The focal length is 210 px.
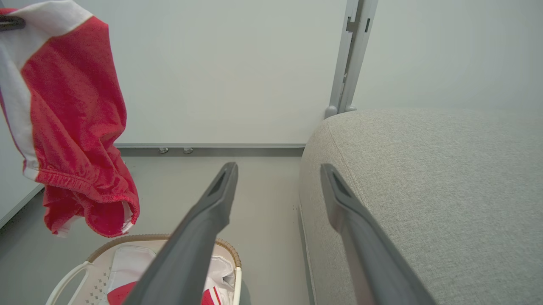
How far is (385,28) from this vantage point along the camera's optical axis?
58.9 cm

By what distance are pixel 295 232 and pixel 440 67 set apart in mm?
693

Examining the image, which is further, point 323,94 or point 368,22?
point 323,94

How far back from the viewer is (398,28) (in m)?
0.589

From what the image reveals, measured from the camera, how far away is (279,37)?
60.2 cm

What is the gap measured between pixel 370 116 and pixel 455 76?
0.513 metres

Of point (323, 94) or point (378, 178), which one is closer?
point (378, 178)

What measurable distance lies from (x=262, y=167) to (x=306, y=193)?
0.400 m

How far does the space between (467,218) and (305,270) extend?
0.390 m

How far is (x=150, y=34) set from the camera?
0.590 m

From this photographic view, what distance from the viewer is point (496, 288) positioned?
0.162m

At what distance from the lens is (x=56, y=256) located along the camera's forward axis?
0.528m

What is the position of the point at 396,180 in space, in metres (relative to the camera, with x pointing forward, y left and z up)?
(0.275, -0.168, -0.039)

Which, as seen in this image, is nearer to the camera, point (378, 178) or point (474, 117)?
point (378, 178)

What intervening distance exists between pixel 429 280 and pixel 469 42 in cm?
76.9

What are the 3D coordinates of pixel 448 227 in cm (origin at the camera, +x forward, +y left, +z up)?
(21.2, -18.8, -8.1)

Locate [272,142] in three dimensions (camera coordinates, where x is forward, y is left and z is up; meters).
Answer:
(0.815, -0.006, 0.034)

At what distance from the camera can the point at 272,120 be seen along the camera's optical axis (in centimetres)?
75.6

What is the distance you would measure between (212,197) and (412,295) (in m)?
0.072

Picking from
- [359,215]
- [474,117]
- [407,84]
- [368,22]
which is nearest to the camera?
[359,215]

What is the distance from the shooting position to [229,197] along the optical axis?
0.303ft

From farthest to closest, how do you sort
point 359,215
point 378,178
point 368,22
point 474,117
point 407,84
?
point 407,84
point 368,22
point 474,117
point 378,178
point 359,215

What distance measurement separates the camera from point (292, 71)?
0.659 metres
